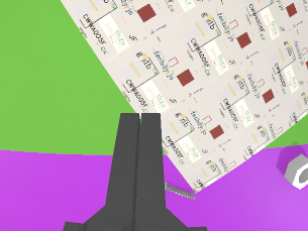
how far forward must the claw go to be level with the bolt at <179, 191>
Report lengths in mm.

Still 8 millimetres.

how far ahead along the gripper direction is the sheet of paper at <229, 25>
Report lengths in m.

About 0.095 metres.

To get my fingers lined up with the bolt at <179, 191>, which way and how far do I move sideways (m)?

Roughly 0.023 metres to the right for the bolt at <179, 191>.

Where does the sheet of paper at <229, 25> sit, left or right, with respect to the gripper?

Right.

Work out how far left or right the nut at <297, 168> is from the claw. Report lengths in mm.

That's 149 millimetres to the right.

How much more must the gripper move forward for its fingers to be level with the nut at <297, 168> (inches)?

Around 0.9 inches forward.

